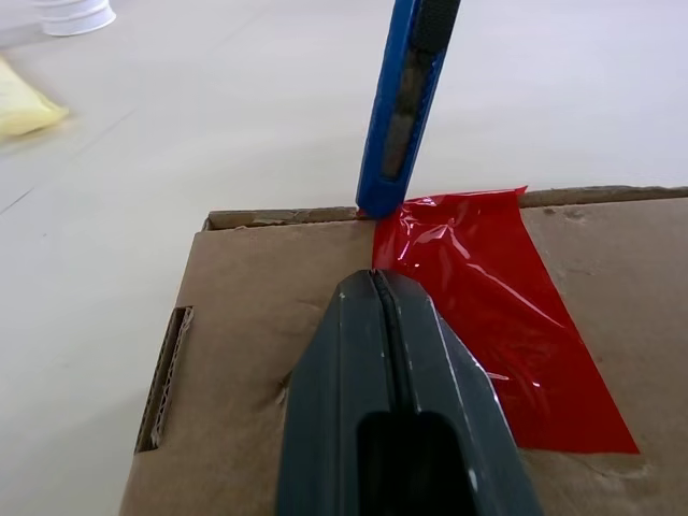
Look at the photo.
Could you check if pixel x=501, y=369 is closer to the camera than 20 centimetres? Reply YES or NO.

YES

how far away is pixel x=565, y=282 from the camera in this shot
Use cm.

10.4

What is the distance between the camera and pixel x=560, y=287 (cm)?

10.4

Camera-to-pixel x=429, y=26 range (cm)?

8.5

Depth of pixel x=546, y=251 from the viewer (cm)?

11.1

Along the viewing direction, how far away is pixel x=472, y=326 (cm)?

9.7

